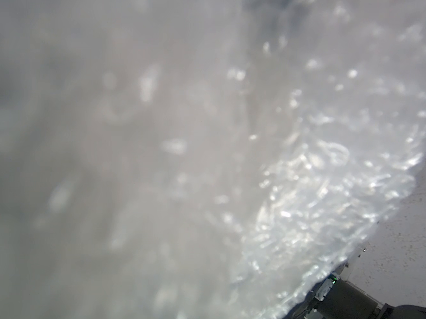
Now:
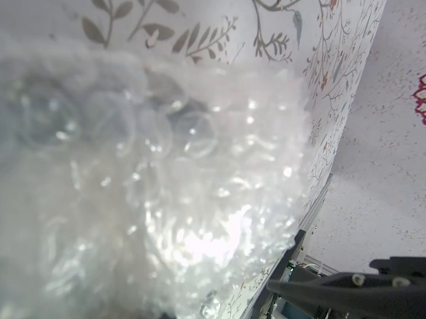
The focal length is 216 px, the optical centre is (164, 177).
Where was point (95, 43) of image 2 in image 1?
out of view
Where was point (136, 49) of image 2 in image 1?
out of view
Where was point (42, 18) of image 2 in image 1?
out of view
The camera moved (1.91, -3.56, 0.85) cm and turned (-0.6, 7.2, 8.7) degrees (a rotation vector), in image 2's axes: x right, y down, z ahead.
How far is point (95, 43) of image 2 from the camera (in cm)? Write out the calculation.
Same point in image 1: out of view, so can't triangulate
Estimated depth ≈ 6.6 cm
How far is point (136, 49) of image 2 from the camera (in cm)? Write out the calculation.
Same point in image 1: out of view, so can't triangulate
Estimated depth ≈ 7.5 cm
